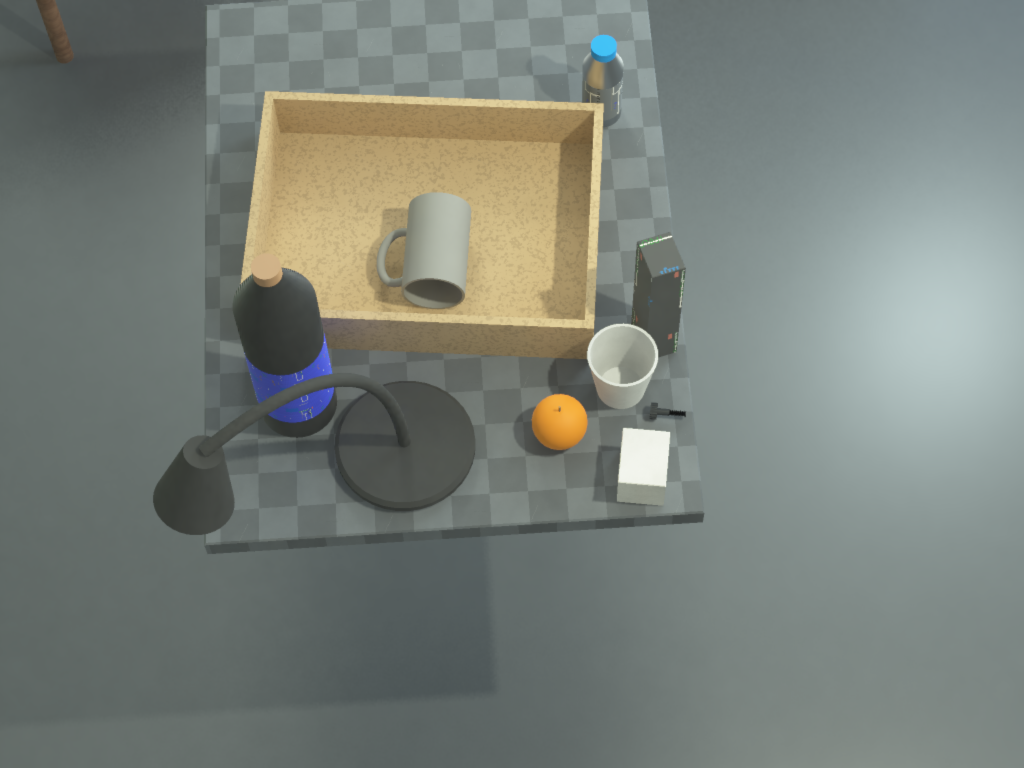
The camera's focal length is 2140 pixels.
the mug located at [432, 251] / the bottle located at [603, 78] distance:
0.30 m.
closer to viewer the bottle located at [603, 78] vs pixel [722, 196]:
The bottle located at [603, 78].
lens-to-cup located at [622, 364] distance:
2.44 m.
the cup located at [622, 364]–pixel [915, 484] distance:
0.80 m.
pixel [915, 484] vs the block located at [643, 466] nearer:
The block located at [643, 466].
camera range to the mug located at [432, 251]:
2.43 m.
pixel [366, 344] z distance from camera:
2.45 m.
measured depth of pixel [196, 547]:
3.05 m.
